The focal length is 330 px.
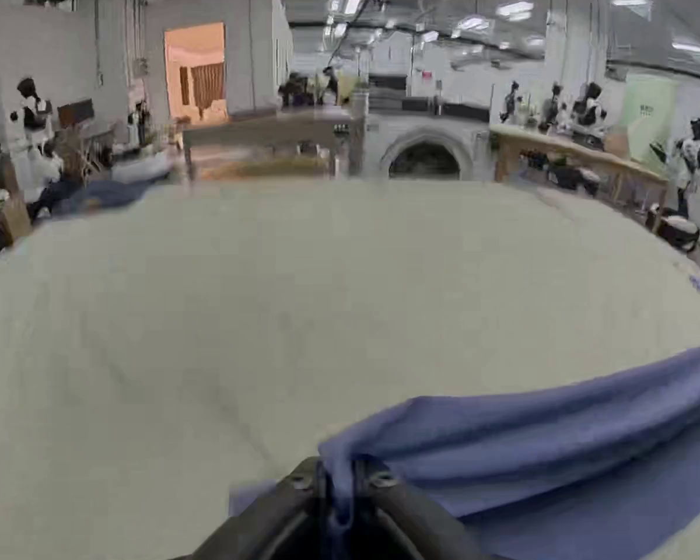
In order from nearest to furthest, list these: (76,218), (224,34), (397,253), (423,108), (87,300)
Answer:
(87,300), (397,253), (76,218), (423,108), (224,34)

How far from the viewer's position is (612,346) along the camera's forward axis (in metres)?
0.365

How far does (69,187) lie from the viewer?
2.463 meters

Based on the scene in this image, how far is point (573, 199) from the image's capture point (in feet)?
3.443

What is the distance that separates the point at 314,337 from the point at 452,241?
0.368 m

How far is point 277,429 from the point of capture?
0.253 metres

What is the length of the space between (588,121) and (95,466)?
197.17 inches

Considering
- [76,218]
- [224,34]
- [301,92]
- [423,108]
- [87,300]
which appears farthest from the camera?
[224,34]

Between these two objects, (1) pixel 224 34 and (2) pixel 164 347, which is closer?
(2) pixel 164 347

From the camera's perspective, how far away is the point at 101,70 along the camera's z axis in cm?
380.7

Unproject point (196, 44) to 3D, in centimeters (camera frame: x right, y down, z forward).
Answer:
(-269.1, -439.8, 471.5)

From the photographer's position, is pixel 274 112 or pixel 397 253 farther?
pixel 274 112

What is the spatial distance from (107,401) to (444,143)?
152.5 cm

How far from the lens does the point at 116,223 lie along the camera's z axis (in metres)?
0.650

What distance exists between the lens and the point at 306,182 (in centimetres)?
94.8

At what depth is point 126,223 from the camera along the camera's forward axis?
2.130 ft

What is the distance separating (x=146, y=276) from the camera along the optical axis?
450mm

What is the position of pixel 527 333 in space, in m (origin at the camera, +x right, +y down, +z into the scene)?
(0.227, 0.063, 0.383)

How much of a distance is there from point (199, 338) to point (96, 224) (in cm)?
57.4

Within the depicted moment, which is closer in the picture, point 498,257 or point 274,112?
point 498,257

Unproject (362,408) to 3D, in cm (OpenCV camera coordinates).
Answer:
(1.2, 11.3, 27.7)

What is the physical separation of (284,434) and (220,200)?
67.8 centimetres

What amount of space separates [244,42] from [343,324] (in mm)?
6358
